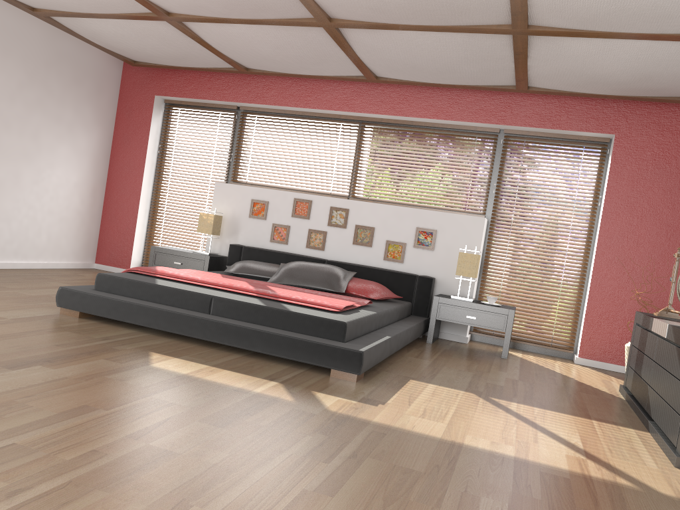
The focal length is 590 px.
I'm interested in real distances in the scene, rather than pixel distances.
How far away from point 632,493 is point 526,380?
1959 mm

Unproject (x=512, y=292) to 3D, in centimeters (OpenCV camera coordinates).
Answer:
(168, 36, 572)

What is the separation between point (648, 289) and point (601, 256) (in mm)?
477

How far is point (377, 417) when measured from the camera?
276 centimetres

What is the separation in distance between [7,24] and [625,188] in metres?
5.82

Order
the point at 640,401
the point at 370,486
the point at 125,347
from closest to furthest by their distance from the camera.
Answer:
the point at 370,486
the point at 125,347
the point at 640,401

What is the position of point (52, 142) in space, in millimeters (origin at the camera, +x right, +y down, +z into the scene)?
(-2987, -1171, 6125)

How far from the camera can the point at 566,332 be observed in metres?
5.56

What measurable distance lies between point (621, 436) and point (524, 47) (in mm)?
2708

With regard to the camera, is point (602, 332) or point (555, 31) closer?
point (555, 31)

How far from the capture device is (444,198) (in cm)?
599

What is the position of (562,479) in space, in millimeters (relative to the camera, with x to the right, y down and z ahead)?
(877, 882, 2318)

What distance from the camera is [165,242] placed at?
6898mm

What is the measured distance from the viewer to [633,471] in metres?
2.54

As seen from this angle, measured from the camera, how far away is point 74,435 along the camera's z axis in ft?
6.60

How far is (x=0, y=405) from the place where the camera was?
2.18 metres

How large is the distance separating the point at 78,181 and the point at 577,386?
5457mm

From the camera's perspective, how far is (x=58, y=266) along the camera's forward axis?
6.43 meters

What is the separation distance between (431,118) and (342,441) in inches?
163

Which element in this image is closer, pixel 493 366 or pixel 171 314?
pixel 171 314

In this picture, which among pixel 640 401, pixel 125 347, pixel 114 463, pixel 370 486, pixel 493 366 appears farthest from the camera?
pixel 493 366

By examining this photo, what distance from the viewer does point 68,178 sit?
21.0 ft

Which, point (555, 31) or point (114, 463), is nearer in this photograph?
point (114, 463)
